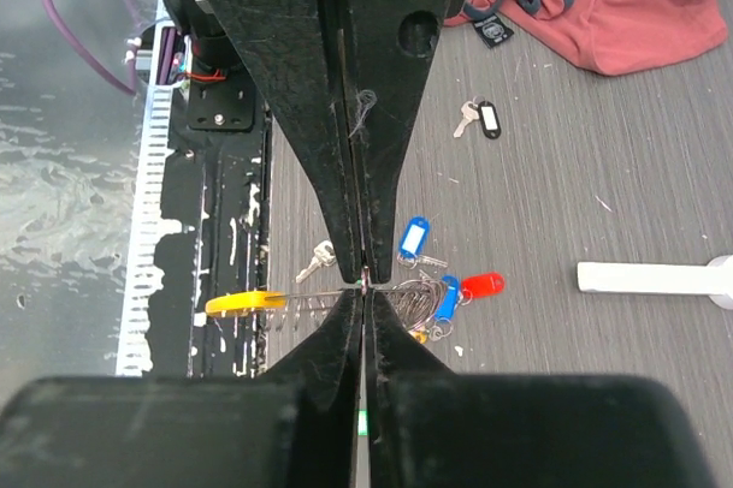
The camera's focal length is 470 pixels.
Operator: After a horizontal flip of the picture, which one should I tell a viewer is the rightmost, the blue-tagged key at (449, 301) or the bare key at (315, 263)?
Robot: the bare key
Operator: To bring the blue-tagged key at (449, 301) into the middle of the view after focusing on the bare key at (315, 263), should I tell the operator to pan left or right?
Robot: right
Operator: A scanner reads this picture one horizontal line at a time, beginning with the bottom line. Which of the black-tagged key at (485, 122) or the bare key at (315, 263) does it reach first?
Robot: the bare key
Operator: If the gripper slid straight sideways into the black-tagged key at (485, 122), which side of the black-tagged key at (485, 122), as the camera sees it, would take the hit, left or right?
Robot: left
